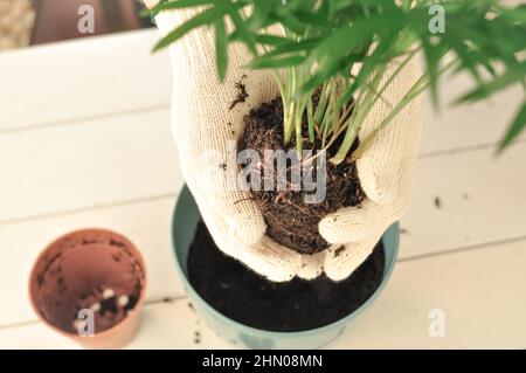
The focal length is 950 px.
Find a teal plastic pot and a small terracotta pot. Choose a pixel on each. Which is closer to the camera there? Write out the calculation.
Teal plastic pot: pixel (251, 333), depth: about 68.1 cm
Small terracotta pot: pixel (90, 288), depth: about 80.2 cm
Comparison: 68.1 < 80.2
Answer: teal plastic pot
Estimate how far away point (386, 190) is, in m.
0.64
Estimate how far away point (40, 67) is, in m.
0.90
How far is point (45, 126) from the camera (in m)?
0.87
